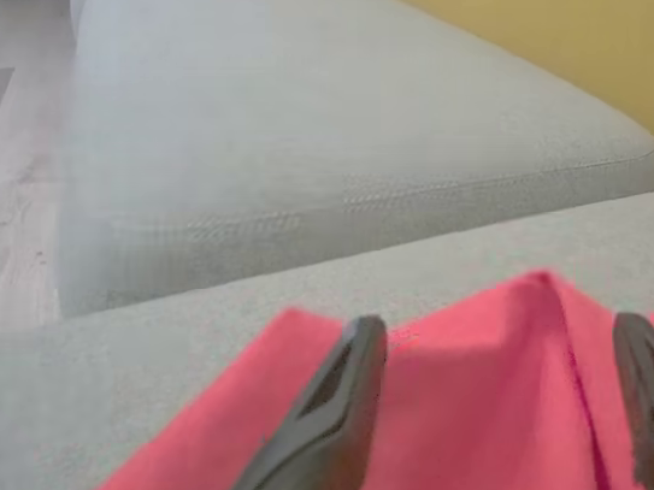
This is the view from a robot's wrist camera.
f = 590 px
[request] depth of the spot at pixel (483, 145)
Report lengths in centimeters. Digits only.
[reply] 51.9
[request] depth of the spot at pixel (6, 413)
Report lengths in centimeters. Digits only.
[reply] 24.0
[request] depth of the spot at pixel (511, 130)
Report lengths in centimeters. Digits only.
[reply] 54.1
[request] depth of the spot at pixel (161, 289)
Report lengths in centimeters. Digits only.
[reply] 44.7
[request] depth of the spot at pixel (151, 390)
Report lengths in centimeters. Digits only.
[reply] 24.0
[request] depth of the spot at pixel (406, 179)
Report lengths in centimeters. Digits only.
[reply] 48.7
